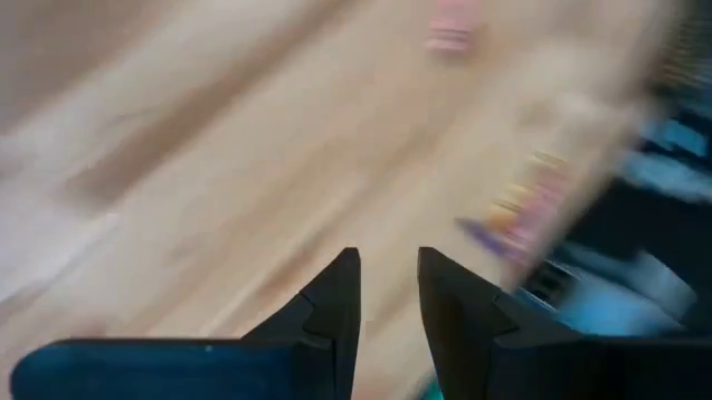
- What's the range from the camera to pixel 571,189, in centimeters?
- 39.8 centimeters
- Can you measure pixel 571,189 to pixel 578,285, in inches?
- 4.2 inches
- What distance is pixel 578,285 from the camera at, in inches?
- 14.1 inches
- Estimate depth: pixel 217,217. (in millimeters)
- 191 millimeters
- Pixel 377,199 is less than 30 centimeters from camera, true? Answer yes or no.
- yes
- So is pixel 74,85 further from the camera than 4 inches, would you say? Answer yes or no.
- yes
